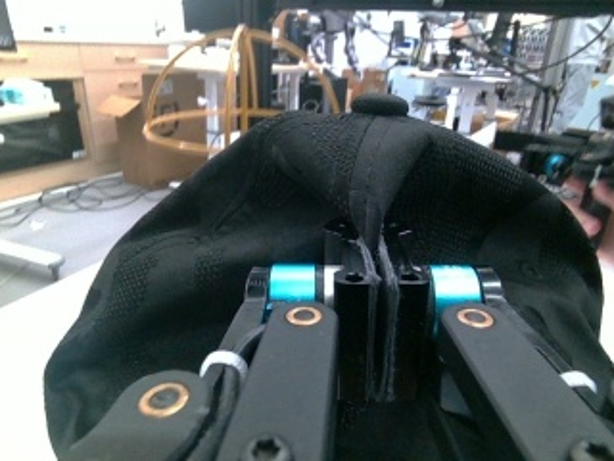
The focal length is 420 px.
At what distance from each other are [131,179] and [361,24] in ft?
8.387

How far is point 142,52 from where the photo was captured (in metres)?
2.749

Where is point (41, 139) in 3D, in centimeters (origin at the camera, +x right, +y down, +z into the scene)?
(-151.2, -51.9, 241.4)

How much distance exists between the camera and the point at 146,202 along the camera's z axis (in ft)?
7.716

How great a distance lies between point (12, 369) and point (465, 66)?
5.155ft

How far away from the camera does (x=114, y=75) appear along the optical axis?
8.622 feet

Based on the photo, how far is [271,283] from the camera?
0.301 feet

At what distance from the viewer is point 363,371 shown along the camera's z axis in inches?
3.30

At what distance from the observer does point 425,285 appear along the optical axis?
0.083 metres

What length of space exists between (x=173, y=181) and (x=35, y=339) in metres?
2.380

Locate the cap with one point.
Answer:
(204,250)

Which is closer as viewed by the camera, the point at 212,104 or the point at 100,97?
the point at 212,104

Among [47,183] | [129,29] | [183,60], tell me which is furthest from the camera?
[129,29]

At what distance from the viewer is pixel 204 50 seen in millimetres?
2493

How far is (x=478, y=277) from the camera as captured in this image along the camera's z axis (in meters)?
0.088

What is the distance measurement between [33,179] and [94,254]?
95.2cm

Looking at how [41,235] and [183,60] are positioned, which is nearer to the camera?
[41,235]

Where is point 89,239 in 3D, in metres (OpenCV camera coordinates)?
(-0.988, 0.039, 1.924)
